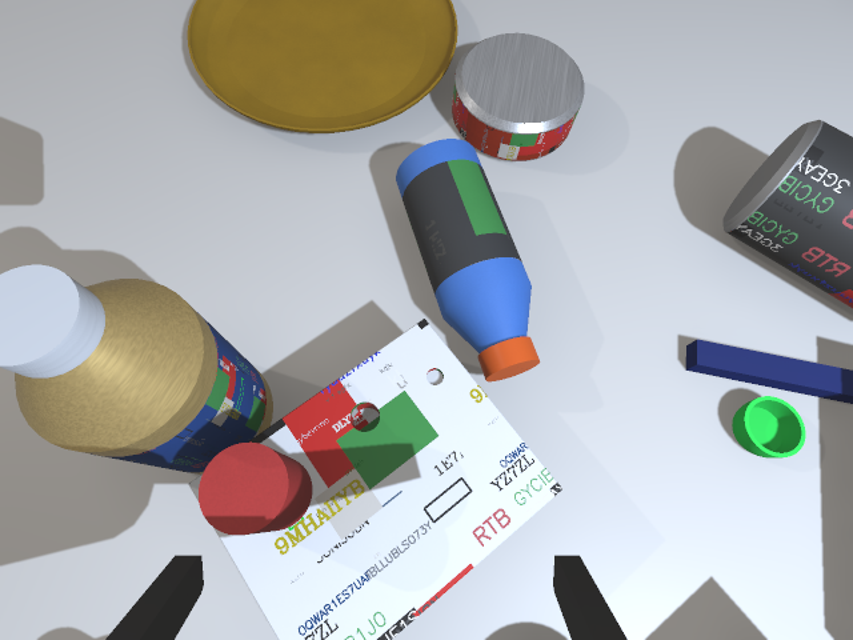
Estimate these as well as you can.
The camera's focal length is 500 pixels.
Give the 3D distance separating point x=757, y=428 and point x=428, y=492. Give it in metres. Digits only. 0.20
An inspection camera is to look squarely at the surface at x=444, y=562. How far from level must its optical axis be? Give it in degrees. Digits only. 90
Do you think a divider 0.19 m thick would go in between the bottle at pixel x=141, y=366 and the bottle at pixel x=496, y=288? No
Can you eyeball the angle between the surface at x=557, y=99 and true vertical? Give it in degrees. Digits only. 90
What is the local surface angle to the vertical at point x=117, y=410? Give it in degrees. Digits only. 33
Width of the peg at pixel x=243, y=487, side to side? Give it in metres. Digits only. 0.03
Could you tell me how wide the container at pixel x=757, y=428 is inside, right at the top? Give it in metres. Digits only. 0.03
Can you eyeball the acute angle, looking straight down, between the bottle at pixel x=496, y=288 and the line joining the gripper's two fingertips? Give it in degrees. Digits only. 73
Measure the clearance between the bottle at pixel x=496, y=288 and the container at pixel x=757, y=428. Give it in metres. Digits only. 0.12
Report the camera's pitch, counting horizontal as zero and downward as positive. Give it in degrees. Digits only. 69
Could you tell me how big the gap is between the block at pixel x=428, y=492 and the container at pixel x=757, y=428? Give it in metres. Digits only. 0.12
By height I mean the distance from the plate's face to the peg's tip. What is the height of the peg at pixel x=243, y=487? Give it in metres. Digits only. 0.05
